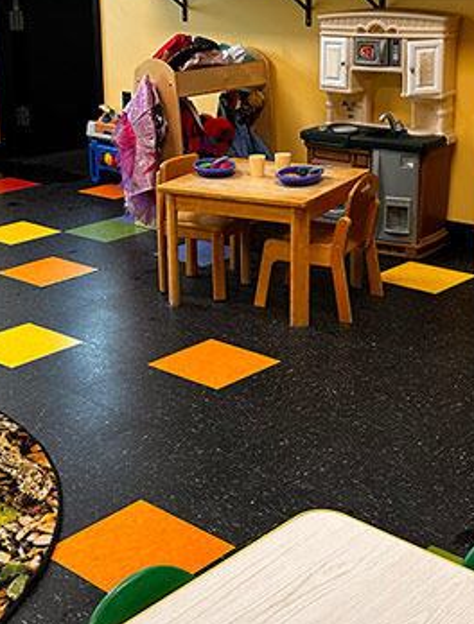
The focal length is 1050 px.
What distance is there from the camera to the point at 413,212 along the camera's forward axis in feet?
15.1

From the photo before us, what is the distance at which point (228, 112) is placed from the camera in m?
5.22

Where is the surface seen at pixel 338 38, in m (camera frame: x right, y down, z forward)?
(0.47, -1.26, 4.78)

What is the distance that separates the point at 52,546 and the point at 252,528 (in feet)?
1.58

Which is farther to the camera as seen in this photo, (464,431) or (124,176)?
(124,176)

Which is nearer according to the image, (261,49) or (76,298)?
(76,298)

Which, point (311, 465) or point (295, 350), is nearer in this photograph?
point (311, 465)

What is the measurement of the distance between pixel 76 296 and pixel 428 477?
6.14 ft

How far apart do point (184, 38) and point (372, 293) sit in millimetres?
1703

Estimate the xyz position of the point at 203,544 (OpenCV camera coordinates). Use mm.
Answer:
(-80, 548, 2528)

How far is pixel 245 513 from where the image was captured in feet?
8.75

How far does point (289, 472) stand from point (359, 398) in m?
0.53

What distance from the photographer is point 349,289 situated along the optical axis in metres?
4.30

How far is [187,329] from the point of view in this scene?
3879mm

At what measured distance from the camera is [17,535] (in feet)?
8.41

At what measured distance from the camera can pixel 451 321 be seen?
155 inches

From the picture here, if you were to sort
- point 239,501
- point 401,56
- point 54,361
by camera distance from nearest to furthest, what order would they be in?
point 239,501
point 54,361
point 401,56

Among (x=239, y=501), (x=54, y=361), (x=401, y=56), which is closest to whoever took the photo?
(x=239, y=501)

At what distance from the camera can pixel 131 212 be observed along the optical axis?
4954 millimetres

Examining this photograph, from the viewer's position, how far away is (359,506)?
2693mm

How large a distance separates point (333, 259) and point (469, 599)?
8.56 ft

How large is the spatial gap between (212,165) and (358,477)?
5.54ft

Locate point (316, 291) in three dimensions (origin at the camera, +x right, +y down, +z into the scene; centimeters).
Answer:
(32, -9, 429)
